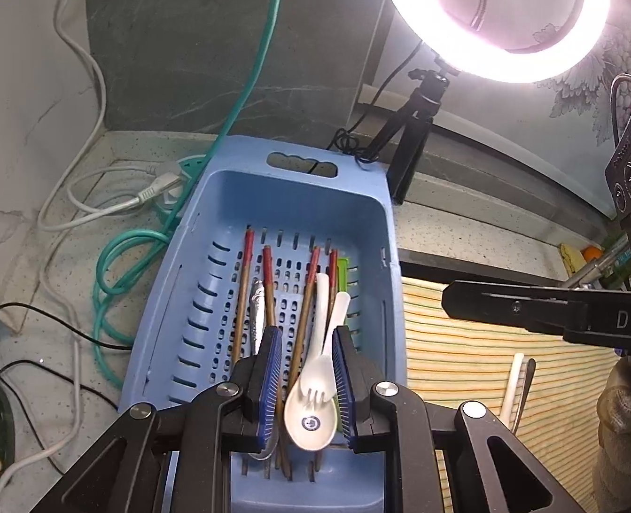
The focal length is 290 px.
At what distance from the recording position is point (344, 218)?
0.296m

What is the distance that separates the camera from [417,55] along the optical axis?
29.2 centimetres

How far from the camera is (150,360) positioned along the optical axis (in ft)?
0.524

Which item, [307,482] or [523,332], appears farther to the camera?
[523,332]

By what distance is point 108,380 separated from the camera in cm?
19.7

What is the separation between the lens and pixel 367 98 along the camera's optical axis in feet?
1.147

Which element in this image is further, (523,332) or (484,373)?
(523,332)

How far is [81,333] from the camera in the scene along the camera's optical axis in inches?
7.80

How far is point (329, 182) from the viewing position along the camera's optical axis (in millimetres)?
273

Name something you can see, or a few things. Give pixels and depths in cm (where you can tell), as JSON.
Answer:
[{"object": "blue slotted basket", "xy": [199, 286], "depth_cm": 25.2}, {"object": "black tripod", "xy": [411, 150], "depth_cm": 27.3}, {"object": "white spoon", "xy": [307, 436], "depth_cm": 18.4}, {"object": "metal spoon", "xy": [257, 309], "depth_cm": 25.7}, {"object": "teal hose", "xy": [101, 269], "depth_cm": 19.1}, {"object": "white fork", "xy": [338, 319]}]

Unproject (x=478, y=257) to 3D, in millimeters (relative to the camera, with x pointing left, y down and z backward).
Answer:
(-245, 1, -385)

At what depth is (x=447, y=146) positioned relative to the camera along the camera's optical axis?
1.253 ft

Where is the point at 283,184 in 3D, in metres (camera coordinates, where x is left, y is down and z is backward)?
(0.030, -0.068, -0.267)

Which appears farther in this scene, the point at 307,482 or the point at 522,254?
the point at 522,254

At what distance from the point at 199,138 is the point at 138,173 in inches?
4.14

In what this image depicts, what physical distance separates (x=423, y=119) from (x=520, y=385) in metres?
0.303

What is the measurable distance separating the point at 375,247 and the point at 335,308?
0.069 metres

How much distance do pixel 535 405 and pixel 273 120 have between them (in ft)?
1.531
